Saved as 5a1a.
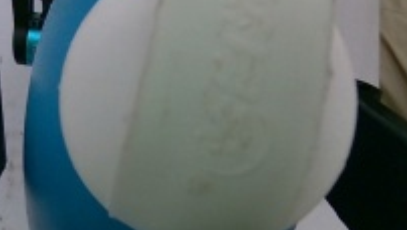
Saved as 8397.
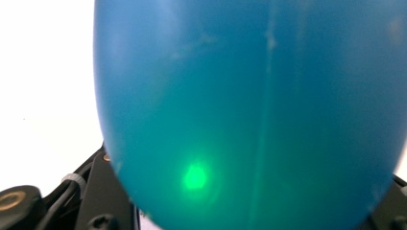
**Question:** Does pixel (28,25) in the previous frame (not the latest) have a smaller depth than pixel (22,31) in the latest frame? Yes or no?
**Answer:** Yes.

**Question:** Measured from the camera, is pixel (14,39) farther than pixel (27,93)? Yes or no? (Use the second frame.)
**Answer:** Yes.

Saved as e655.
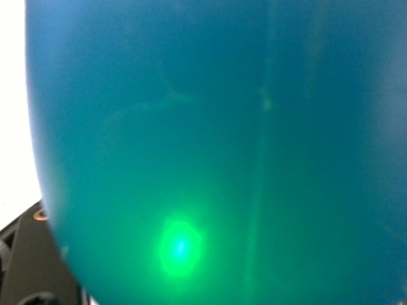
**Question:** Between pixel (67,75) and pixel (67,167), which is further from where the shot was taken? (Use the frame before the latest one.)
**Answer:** Pixel (67,75).

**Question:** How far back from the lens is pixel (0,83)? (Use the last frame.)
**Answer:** 239 mm.

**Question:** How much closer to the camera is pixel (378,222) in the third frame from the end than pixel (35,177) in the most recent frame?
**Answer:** 103 mm.

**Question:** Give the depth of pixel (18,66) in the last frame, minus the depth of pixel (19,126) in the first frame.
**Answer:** -46 mm.

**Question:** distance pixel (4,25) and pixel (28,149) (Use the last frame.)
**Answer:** 162 mm.

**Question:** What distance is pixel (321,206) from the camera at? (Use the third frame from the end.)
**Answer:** 334 mm.

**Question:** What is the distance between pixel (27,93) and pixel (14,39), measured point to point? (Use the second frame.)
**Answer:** 105 mm.

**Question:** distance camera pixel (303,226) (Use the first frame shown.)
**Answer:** 331 mm.

